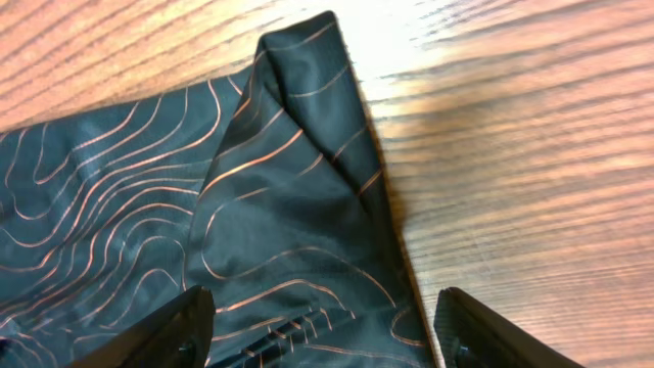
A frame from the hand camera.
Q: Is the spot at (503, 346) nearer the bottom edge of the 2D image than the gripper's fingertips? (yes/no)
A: Yes.
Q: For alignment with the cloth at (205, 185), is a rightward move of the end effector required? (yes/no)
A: No
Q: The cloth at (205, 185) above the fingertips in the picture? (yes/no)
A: Yes.
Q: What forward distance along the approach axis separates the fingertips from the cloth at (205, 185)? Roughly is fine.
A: The remaining forward travel before the fingers are even with the cloth at (205, 185) is 7 cm.
